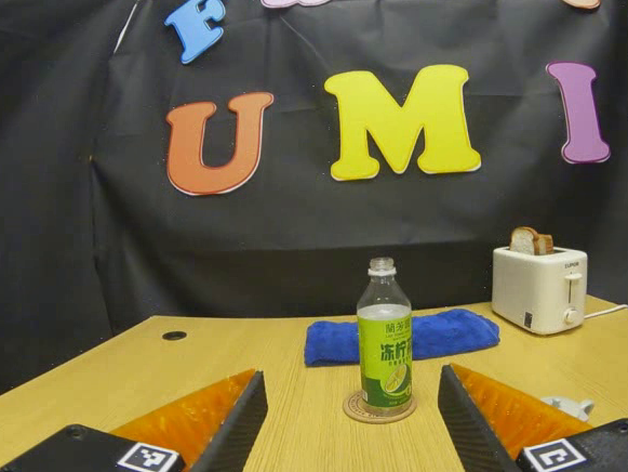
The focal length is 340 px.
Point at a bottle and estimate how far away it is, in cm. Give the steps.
Pixel: (383, 341)
Edges: (358, 336), (411, 336)
Size in the image = 411 - 358 = 53 px
Real size ≈ 5.4 cm
Depth = focal length × real size / size in the image = 340 × 5.4 / 53 = 34.6 cm
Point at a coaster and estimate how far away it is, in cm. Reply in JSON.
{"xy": [361, 411], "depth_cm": 32.8}
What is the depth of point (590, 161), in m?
0.657
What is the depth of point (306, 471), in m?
0.228
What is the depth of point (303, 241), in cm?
72.0
